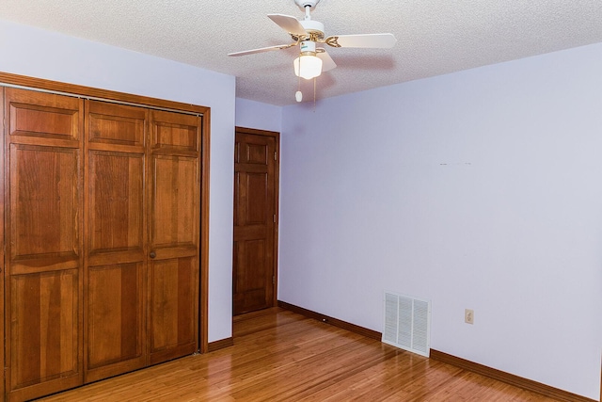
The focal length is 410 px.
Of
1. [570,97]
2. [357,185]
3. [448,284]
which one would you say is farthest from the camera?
[357,185]

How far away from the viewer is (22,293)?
2.65m

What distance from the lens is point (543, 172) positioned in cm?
297

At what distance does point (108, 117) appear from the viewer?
2.98 m

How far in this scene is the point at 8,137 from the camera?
2.58 metres

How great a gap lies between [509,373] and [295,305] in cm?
240

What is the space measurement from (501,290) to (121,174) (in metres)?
3.04

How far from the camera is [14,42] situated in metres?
2.58

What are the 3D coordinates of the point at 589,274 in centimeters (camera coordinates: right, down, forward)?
(195, 50, 277)

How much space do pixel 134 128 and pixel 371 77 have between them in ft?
6.66

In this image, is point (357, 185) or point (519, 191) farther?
point (357, 185)

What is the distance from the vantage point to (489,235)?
10.6ft

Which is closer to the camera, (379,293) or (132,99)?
(132,99)

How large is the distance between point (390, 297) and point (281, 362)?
1205 millimetres

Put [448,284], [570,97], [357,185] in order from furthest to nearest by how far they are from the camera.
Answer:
[357,185], [448,284], [570,97]

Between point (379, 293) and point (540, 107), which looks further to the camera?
point (379, 293)

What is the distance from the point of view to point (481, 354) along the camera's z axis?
3281mm

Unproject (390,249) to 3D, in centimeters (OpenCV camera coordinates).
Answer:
(86, 46, 389)

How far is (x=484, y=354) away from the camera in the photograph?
326cm

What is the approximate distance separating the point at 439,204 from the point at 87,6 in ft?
9.63

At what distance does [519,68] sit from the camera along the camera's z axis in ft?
10.1

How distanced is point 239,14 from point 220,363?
2.64 metres

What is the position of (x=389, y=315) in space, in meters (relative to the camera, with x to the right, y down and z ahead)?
(0.85, 1.09, 3.89)
